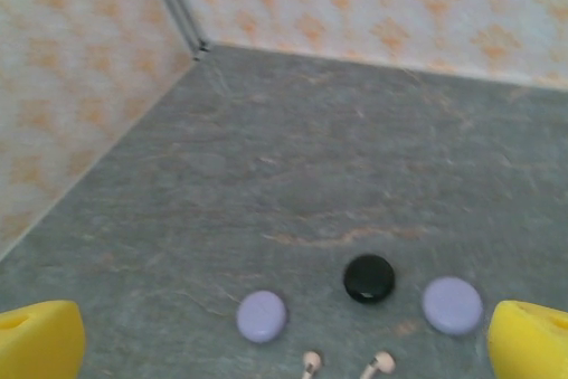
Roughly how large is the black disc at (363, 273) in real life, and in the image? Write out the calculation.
True size ≈ 4.6 cm
Opposite edges: (351, 261), (386, 296)
Apparent size = √((386 - 351)² + (296 - 261)²) = 49 px
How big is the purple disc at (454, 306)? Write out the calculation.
True size ≈ 4.8 cm
Opposite edges: (423, 306), (482, 306)
Apparent size = 482 - 423 = 59 px
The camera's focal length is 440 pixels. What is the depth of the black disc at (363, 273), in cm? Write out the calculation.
Depth = focal length · true size / apparent size = 440 · 4.6 / 49 = 41.3 cm
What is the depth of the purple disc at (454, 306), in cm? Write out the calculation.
Depth = focal length · true size / apparent size = 440 · 4.8 / 59 = 35.8 cm
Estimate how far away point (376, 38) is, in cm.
65.3
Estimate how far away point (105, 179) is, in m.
0.677
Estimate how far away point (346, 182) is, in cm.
52.3
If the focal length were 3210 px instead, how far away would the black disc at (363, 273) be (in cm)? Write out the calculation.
Depth = focal length · true size / apparent size = 3210 · 4.6 / 49 = 301.3 cm
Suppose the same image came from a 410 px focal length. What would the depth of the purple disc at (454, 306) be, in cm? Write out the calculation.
Depth = focal length · true size / apparent size = 410 · 4.8 / 59 = 33.4 cm
